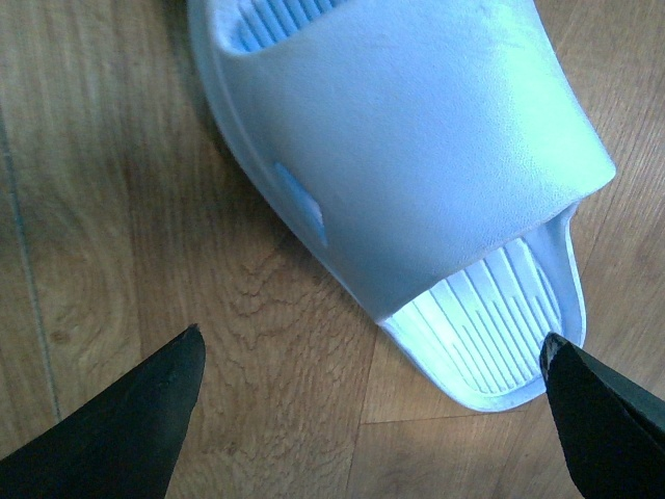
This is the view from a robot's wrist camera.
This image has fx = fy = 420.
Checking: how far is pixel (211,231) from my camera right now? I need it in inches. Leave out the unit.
6.2
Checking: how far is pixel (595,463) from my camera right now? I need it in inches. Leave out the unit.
3.1
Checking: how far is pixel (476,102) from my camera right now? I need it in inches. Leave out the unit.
3.8
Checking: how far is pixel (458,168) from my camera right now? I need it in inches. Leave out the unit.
3.9
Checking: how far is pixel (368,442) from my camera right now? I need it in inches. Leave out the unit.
9.0
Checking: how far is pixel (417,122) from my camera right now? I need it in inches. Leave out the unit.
3.9
